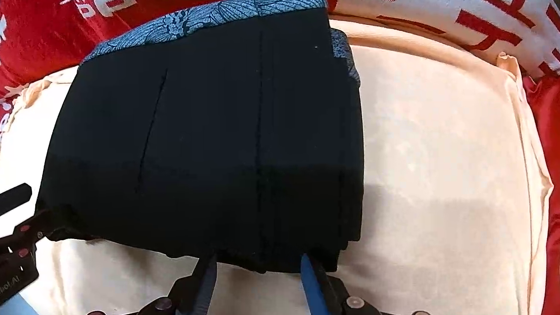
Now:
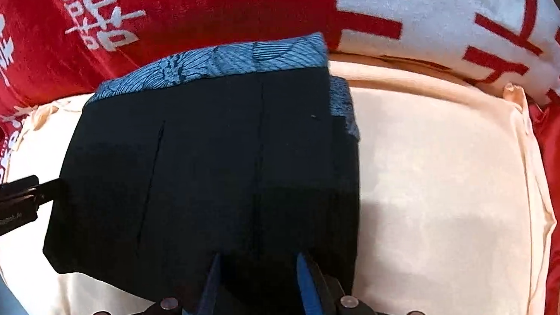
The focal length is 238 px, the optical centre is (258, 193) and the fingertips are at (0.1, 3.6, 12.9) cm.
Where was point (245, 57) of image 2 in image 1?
[247, 4]
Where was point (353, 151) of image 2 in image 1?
[354, 96]
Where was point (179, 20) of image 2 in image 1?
out of view
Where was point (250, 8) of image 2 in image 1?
out of view
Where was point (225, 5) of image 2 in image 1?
out of view
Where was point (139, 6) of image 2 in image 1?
out of view
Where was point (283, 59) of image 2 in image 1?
[284, 2]
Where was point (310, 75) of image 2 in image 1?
[311, 16]
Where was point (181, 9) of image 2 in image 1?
out of view
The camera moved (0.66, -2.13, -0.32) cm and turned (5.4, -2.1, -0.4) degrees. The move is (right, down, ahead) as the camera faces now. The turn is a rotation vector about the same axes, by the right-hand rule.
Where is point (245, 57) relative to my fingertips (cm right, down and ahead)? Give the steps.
Same point in image 1: (247, 4)
Lens distortion: too large to triangulate
Depth by eye ≈ 13.0 cm
Right of the camera ≈ -0.8 cm
Down from the camera ≈ -8.4 cm
From the fingertips = (right, down, depth) - fingertips = (-0.8, -8.4, 13.0) - (0.1, 3.6, 12.9) = (-0.9, -12.0, 0.1) cm
Between the fingers? no
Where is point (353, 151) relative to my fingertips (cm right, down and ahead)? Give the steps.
Same point in image 1: (354, 96)
Lens distortion: too large to triangulate
Depth by eye ≈ 12.6 cm
Right of the camera ≈ 5.4 cm
Down from the camera ≈ -2.4 cm
From the fingertips = (right, down, depth) - fingertips = (5.4, -2.4, 12.6) - (0.1, 3.6, 12.9) = (5.3, -6.0, -0.3) cm
Between the fingers? no
